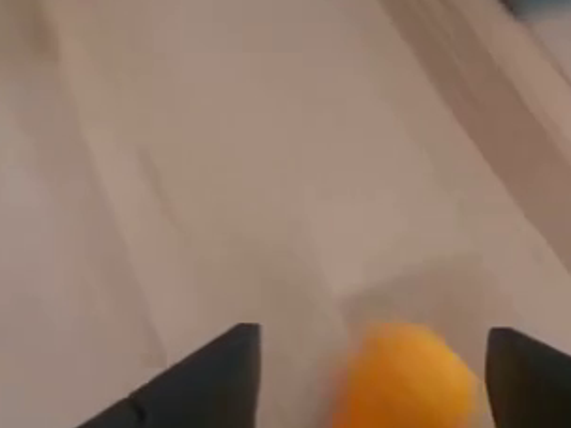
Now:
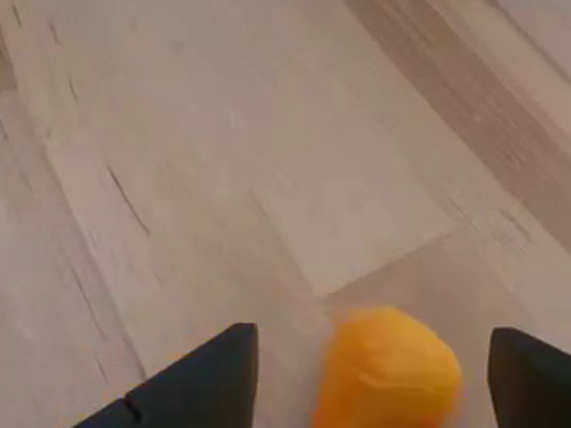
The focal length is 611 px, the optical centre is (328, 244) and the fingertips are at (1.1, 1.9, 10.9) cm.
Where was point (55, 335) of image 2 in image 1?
[85, 323]
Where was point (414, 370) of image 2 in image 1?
[424, 383]
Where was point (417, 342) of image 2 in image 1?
[430, 354]
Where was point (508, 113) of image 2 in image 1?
[529, 134]
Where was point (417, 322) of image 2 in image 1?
[430, 334]
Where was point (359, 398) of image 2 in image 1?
[370, 406]
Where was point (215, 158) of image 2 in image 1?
[246, 158]
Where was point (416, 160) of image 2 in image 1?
[438, 173]
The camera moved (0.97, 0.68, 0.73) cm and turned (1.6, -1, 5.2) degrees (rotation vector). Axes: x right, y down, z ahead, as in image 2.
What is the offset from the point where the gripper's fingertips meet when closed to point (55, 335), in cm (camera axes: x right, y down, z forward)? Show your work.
Match in image 1: (85, 323)
Lens distortion: small
Corrected for the turn = (85, 323) rotated by (-1.6, 1, -5.2) degrees = (105, 361)
Parallax in x = 105 - 55 = 50 px
Pixels from centre = 105 - 328 = -223 px
Depth = (focal length × move right - pixels from centre × move ahead) / parallax = (611 × 0.97 - (-223) × 0.73) / 50 = (592.67 - (-162.79)) / 50 = 755.46 / 50 = 15.1 cm
Right of the camera = (x - centre x) × depth / focal length = (55 - 328) × 15.1 / 611 = -6.7 cm
Down from the camera = (y - centre y) × depth / focal length = (335 - 244) × 15.1 / 611 = 2.2 cm
From the fingertips = (right, down, depth) - fingertips = (-6.7, 2.2, 15.1) - (1.1, 1.9, 10.9) = (-7.8, 0.3, 4.2) cm
Is that point where the fingertips would close? no
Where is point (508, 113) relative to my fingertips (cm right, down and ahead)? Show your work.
Match in image 1: (529, 134)
Lens distortion: small
Corrected for the turn = (529, 134) rotated by (-1.6, 1, -5.2) degrees = (530, 133)
Parallax in x = 530 - 508 = 22 px
Pixels from centre = 530 - 328 = 202 px
Depth = (focal length × move right - pixels from centre × move ahead) / parallax = (611 × 0.97 - 202 × 0.73) / 22 = (592.67 - 147.46) / 22 = 445.21 / 22 = 20.2 cm
Right of the camera = (x - centre x) × depth / focal length = (508 - 328) × 20.2 / 611 = 6.0 cm
Down from the camera = (y - centre y) × depth / focal length = (113 - 244) × 20.2 / 611 = -4.3 cm
From the fingertips = (right, down, depth) - fingertips = (6.0, -4.3, 20.2) - (1.1, 1.9, 10.9) = (4.9, -6.2, 9.3) cm
Is that point where the fingertips would close? no
